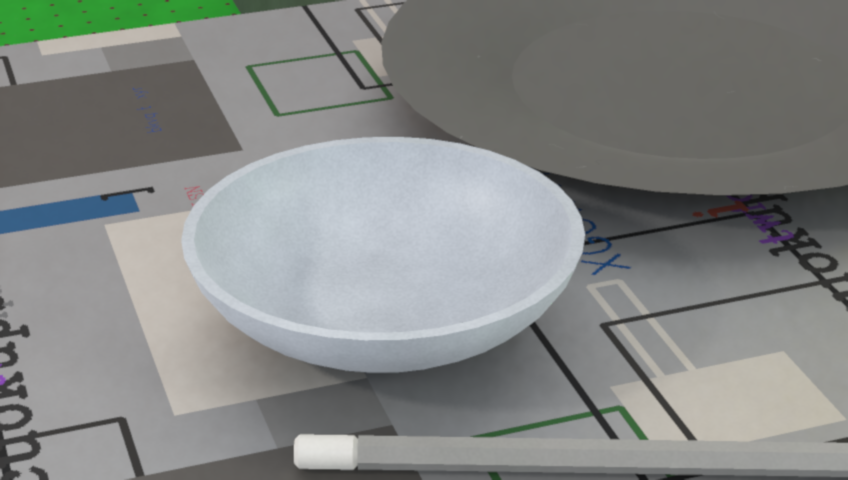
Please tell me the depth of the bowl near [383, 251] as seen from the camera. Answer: 452 millimetres
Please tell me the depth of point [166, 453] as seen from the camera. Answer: 386 millimetres
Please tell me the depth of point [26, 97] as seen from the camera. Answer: 540 millimetres
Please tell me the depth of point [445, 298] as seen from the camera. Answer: 433 millimetres
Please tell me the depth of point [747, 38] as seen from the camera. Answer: 567 millimetres
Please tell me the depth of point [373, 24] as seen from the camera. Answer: 588 millimetres
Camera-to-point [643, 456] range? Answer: 375 millimetres
